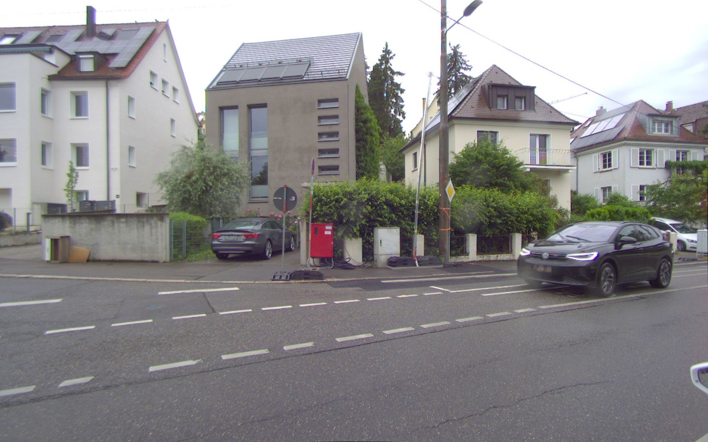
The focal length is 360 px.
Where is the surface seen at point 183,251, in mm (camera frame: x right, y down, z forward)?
(-6095, 947, 12792)

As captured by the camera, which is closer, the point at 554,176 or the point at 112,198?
the point at 112,198

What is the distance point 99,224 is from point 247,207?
6.74m

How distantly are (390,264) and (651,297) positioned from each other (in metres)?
6.15

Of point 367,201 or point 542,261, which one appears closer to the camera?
point 542,261

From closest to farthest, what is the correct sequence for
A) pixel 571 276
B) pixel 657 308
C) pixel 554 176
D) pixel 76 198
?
pixel 657 308
pixel 571 276
pixel 76 198
pixel 554 176

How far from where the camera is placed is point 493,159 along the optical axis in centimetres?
1802

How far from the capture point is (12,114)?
20.5 meters

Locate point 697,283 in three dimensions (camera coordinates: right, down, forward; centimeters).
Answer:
(888, 150, 946)

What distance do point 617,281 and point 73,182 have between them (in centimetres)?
2697

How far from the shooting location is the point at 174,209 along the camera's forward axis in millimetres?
15269

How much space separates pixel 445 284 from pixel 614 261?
12.1ft

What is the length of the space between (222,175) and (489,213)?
35.0ft

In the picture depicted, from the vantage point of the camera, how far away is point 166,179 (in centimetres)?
1497

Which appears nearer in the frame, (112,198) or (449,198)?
(449,198)

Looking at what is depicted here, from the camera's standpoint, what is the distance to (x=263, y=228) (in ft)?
38.8

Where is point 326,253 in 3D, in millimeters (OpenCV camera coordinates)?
(-902, 841, 10744)

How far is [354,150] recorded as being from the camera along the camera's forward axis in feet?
68.0

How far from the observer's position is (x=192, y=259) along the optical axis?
39.8 ft

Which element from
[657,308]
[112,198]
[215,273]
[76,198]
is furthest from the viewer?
[76,198]

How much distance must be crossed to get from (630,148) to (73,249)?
38.8 m

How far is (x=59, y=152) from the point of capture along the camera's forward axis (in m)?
22.0

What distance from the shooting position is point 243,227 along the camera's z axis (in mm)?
11756
